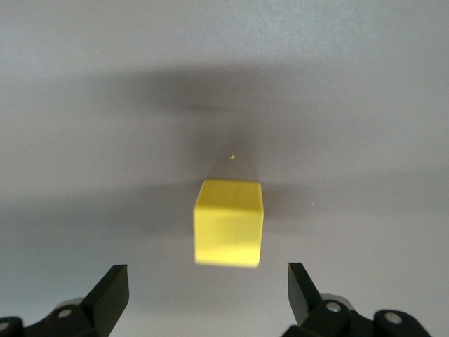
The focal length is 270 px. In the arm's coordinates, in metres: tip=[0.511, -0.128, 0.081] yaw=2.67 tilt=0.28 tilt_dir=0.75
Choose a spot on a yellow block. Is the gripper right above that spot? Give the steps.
Yellow block: at (229, 223)
Spot straight below the gripper: (213, 242)
Gap right in the picture: about 0.010 m
Gap up in the picture: about 0.015 m
Picture right, in the arm's axes = (cos(yaw), sin(yaw)) = (cos(2.67), sin(2.67)) = (-0.891, 0.454)
Picture up, in the arm's axes = (-sin(yaw), cos(yaw)) = (-0.454, -0.891)
Move = gap right * picture right + gap up * picture up = 0.010 * (-0.891, 0.454) + 0.015 * (-0.454, -0.891) = (-0.016, -0.009) m
Goal = tip + move = (0.511, -0.128) + (-0.016, -0.009) = (0.495, -0.137) m
Distance to move = sqrt((-0.016)^2 + (-0.009)^2) = 0.018 m
Lined up (within 0.02 m)? 0.018 < 0.02, so yes
